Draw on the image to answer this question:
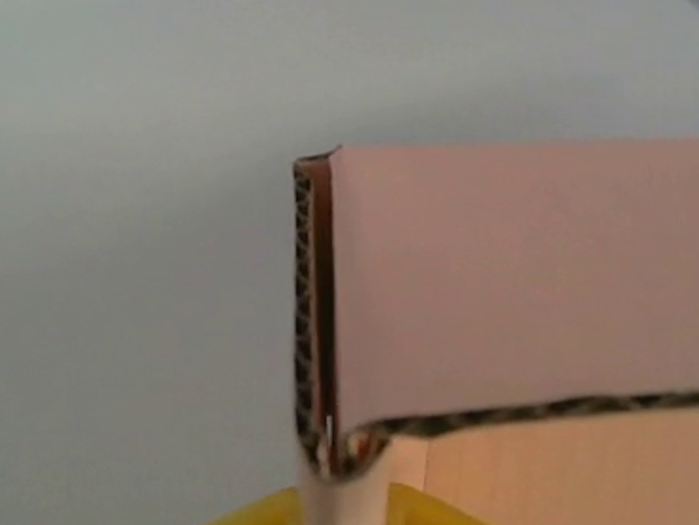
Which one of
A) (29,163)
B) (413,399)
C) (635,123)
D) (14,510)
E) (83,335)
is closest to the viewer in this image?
(413,399)

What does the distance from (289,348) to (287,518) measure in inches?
6.65

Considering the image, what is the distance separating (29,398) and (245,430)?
0.207 feet

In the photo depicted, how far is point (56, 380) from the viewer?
0.211 meters

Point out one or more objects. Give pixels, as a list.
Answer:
- paper box (635, 275)

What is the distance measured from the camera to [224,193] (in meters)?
0.281

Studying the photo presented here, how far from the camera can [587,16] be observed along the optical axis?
52.6 centimetres

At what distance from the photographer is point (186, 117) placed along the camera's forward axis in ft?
0.973

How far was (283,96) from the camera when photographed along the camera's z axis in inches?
13.01

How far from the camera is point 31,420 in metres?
0.201

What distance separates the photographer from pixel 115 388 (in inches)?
8.56

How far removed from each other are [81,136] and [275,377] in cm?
11.4

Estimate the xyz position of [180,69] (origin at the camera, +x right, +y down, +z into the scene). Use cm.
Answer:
(-7.1, -8.1, 31.1)

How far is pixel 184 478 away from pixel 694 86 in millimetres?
468

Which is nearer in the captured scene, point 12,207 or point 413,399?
point 413,399

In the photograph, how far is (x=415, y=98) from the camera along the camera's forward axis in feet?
1.225

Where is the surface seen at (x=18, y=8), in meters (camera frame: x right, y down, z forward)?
(-0.132, -0.101, 0.292)

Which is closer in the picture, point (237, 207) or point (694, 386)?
point (694, 386)
